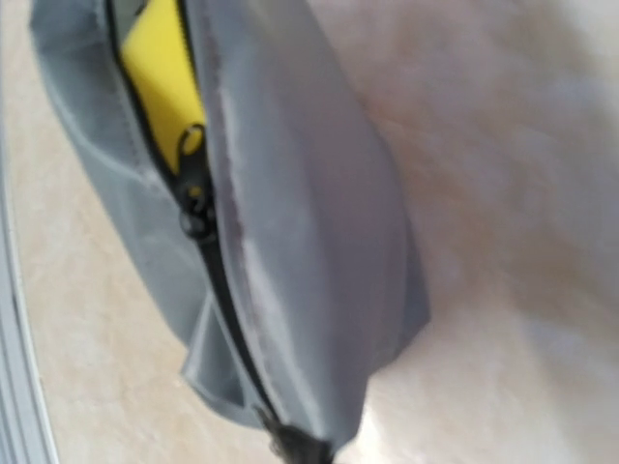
Need the closer of the spot at pixel (324, 418) and the spot at pixel (603, 216) to the camera.
The spot at pixel (324, 418) is closer.
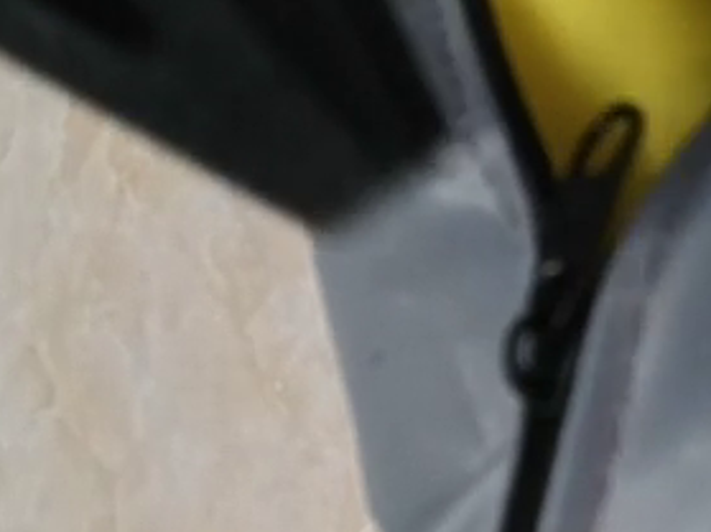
Need the closer of the spot at pixel (220, 441) and the spot at pixel (498, 184) to the camera.
The spot at pixel (498, 184) is closer.
